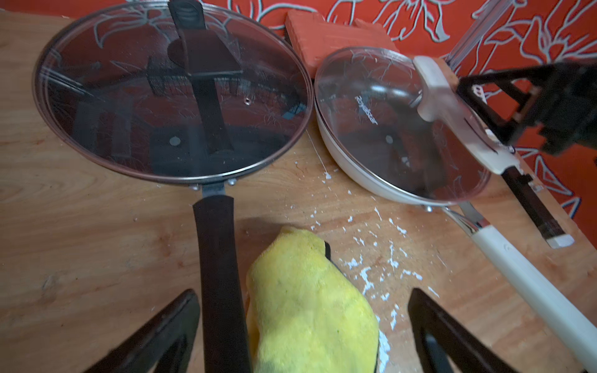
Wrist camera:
- gripper lateral delta to the yellow cloth located at (312, 321): right 0.9 centimetres
- depth of the yellow cloth located at (312, 321): 19.4 centimetres
